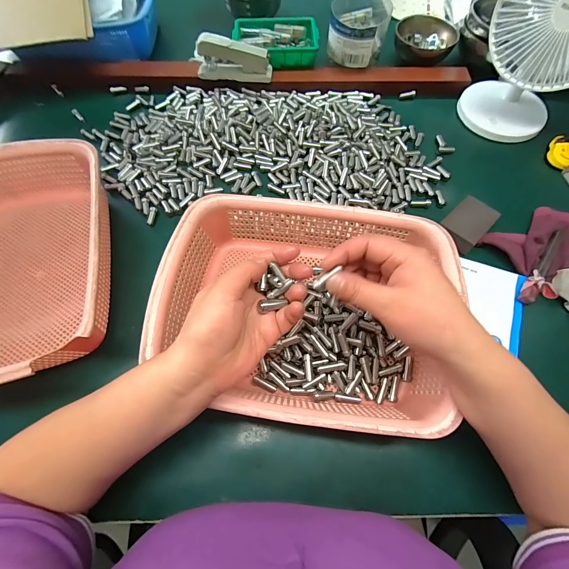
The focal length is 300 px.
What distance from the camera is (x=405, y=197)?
42.0 cm

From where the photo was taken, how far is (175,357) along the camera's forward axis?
0.204 meters

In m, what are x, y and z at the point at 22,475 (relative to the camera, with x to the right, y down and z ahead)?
(-0.194, 0.141, 0.219)

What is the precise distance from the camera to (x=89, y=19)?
0.462m

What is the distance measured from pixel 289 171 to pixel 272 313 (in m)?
0.270

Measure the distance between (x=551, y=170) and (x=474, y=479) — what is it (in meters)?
0.456

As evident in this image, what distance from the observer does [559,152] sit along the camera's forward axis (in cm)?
43.9

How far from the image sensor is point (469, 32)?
49.8 cm

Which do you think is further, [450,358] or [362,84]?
[362,84]

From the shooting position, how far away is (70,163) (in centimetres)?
38.3

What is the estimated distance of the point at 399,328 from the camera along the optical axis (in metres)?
0.218

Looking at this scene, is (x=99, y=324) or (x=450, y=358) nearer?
(x=450, y=358)

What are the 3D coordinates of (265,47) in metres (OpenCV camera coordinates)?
(-0.031, -0.389, 0.485)

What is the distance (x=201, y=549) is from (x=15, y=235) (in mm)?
448

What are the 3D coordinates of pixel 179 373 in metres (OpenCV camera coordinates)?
(-0.071, 0.060, 0.200)

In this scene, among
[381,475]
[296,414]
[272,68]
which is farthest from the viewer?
[272,68]

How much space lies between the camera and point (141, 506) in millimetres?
284

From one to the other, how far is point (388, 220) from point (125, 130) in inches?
16.86

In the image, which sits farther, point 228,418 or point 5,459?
point 228,418

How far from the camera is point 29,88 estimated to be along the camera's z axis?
498 mm

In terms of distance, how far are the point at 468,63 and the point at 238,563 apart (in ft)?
2.456

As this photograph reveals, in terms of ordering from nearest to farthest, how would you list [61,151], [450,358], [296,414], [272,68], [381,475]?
[450,358], [296,414], [381,475], [61,151], [272,68]

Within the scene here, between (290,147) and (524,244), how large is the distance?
1.144 feet
